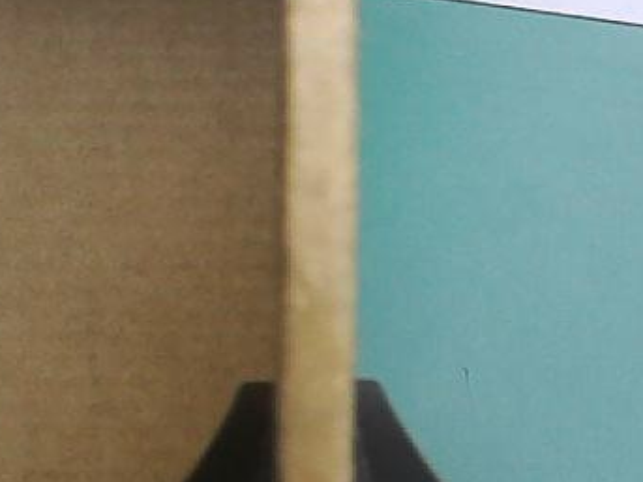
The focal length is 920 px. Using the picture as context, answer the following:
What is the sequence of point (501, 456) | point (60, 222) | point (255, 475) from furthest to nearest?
point (501, 456), point (60, 222), point (255, 475)

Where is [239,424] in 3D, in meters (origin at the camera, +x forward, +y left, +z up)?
(0.104, 0.009, -0.020)

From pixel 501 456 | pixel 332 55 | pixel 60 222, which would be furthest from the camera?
pixel 501 456

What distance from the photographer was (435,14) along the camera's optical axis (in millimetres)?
519

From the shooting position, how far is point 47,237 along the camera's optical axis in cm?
16.3

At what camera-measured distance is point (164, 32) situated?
161 millimetres

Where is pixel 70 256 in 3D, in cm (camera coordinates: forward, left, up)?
(16.4, 4.5, -0.3)

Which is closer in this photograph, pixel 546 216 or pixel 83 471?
pixel 83 471

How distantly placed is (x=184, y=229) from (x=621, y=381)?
0.320 m

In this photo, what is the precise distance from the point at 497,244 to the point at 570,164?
0.060 m

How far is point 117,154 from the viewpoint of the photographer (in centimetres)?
16.3

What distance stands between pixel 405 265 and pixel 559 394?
0.094 m

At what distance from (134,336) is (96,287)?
11 millimetres

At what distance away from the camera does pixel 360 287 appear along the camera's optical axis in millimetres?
462

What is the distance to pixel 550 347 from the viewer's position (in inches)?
17.37

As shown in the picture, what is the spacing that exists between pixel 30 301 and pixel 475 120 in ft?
1.184

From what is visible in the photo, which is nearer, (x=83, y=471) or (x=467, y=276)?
(x=83, y=471)

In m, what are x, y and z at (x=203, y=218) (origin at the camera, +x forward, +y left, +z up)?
(0.164, 0.021, 0.004)

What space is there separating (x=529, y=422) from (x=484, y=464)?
2.8cm

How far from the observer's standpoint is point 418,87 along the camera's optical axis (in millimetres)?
498

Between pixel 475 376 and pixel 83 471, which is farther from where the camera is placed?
pixel 475 376

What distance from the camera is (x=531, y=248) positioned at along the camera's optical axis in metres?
0.463

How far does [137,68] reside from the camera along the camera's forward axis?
0.161 m
